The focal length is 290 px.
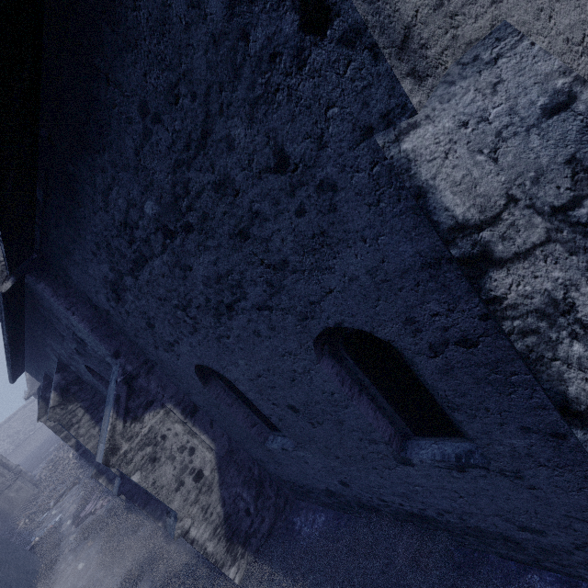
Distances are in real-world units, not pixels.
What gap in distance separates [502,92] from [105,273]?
4765mm

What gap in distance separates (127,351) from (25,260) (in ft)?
7.38

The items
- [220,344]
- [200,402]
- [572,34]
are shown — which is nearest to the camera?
[572,34]

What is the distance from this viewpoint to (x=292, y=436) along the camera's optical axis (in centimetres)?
470

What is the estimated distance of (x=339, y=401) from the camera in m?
3.43

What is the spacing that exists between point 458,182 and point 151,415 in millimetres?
6134

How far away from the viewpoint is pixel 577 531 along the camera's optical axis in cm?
284

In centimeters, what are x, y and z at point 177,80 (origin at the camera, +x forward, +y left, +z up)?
(196, 77, 142)

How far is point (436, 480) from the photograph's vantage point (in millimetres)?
3479

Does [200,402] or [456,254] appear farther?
[200,402]

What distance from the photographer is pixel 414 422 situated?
3.34 meters

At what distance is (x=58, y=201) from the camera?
12.0 feet

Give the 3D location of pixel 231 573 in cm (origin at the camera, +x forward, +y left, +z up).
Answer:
(558, 119, -531)

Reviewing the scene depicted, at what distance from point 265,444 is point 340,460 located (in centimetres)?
174

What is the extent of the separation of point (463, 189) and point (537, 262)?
1.38ft

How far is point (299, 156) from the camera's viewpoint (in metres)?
1.89

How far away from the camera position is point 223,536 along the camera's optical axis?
18.7 ft

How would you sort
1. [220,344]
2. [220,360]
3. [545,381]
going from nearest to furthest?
[545,381] → [220,344] → [220,360]

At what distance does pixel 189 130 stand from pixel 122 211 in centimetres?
150

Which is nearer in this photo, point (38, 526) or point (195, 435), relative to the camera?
point (195, 435)

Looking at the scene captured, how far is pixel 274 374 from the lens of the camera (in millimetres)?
3754

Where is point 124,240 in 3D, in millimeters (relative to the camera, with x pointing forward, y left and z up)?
(3484, 2009, 637)
